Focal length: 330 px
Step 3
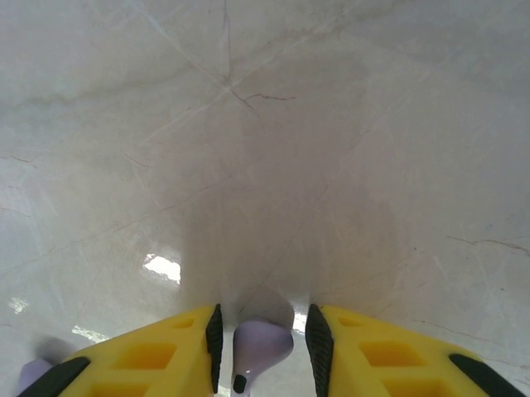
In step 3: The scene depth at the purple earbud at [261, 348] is 8.8 centimeters.
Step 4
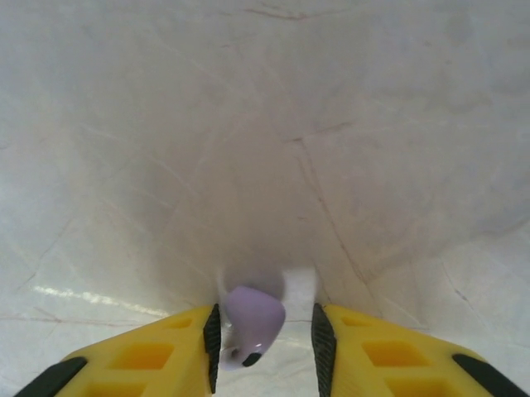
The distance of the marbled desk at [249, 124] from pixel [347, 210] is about 3.1 centimeters.
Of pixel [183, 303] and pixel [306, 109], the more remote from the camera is pixel [183, 303].
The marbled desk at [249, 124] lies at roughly 7.0 centimeters from the camera.
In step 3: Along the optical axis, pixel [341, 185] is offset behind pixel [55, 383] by 2.5 centimeters.
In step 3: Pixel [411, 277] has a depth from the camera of 8.5 centimeters.
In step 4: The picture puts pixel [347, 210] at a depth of 7.7 centimeters.
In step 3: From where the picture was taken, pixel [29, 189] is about 9.0 centimeters away.
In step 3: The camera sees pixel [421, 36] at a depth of 6.9 centimeters.
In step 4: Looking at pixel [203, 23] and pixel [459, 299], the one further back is pixel [459, 299].
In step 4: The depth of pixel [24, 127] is 7.4 centimeters.
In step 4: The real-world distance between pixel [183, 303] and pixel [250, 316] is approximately 2.1 centimeters.
